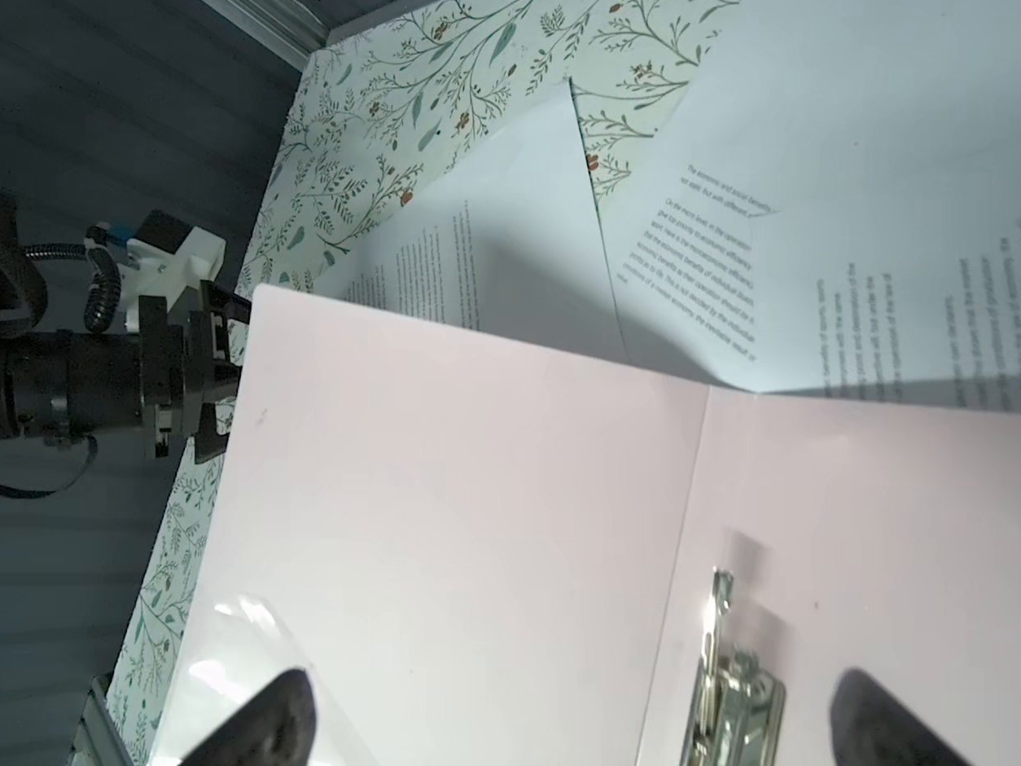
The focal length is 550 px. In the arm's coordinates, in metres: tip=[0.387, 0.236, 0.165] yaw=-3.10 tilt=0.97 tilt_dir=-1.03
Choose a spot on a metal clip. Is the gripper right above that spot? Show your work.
Metal clip: at (735, 708)
Where the gripper would land: (796, 638)
Gap right in the picture ≈ -0.027 m
Gap up in the picture ≈ -0.026 m
Picture right, in the arm's axes = (cos(yaw), sin(yaw)) = (cos(-3.10), sin(-3.10)) = (-0.999, -0.042)
Picture up, in the arm's axes = (-sin(yaw), cos(yaw)) = (0.042, -0.999)
Move = gap right · picture right + gap up · picture up = -0.027 · (-0.999, -0.042) + (-0.026) · (0.042, -0.999) = (0.026, 0.027) m
New position = tip + move = (0.387, 0.236) + (0.026, 0.027) = (0.413, 0.263) m
Length of the move = √(0.026² + 0.027²) = 0.037 m
Lined up (within 0.02 m)? 0.037 ≥ 0.02, so no
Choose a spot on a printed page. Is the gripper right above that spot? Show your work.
Printed page: at (485, 256)
Where the gripper would land: (796, 638)
Gap right in the picture ≈ -0.172 m
Gap up in the picture ≈ 0.219 m
Picture right, in the arm's axes = (cos(yaw), sin(yaw)) = (cos(-3.10), sin(-3.10)) = (-0.999, -0.042)
Picture up, in the arm's axes = (-sin(yaw), cos(yaw)) = (0.042, -0.999)
Move = gap right · picture right + gap up · picture up = -0.172 · (-0.999, -0.042) + 0.219 · (0.042, -0.999) = (0.181, -0.212) m
New position = tip + move = (0.387, 0.236) + (0.181, -0.212) = (0.568, 0.024) m
Length of the move = √(0.181² + (-0.212)²) = 0.279 m
Lined up (within 0.02 m)? 0.279 ≥ 0.02, so no
